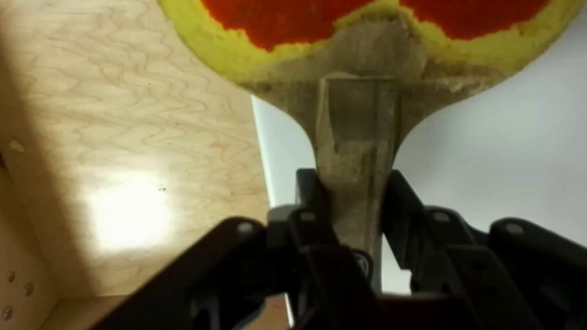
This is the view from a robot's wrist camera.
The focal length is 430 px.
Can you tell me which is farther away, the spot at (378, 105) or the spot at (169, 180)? the spot at (169, 180)
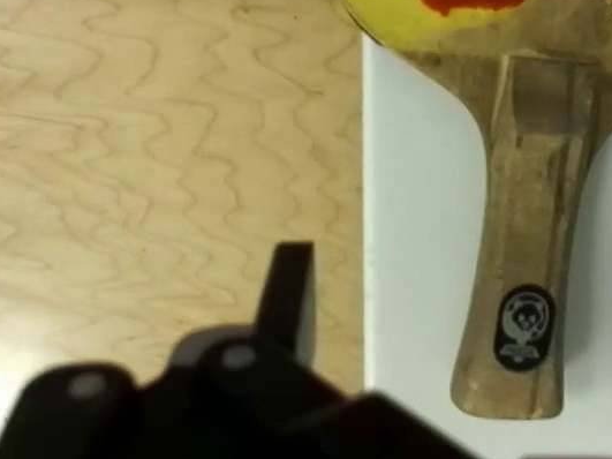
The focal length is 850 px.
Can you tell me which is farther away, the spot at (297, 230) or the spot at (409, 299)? the spot at (297, 230)
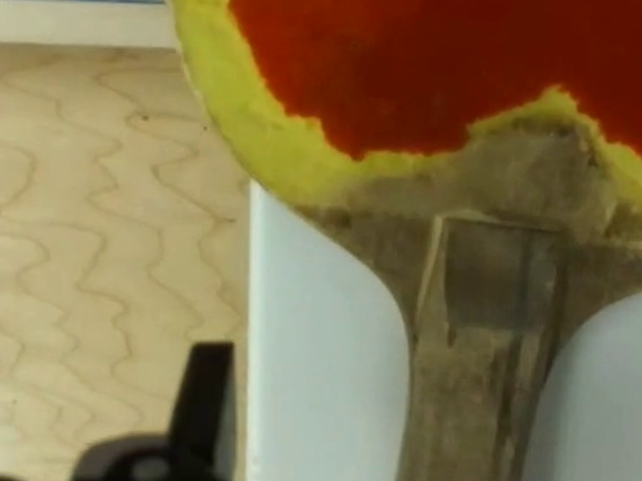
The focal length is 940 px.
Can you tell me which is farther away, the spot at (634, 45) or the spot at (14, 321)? the spot at (14, 321)
